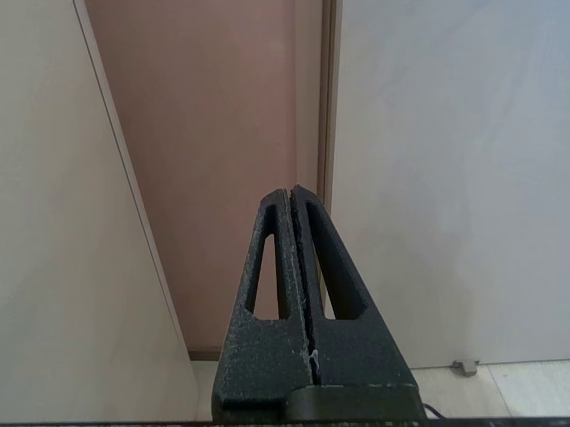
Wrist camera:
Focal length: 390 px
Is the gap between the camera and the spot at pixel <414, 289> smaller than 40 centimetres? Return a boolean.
False
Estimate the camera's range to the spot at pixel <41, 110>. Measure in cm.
About 31.3 centimetres.
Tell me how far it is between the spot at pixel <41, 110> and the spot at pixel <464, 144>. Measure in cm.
About 51.7 centimetres.
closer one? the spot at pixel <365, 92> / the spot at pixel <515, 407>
The spot at pixel <365, 92>.
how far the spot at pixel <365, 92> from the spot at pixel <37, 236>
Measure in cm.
About 41.6 centimetres.
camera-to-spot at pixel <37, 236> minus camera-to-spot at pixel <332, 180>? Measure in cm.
About -28.7 centimetres.
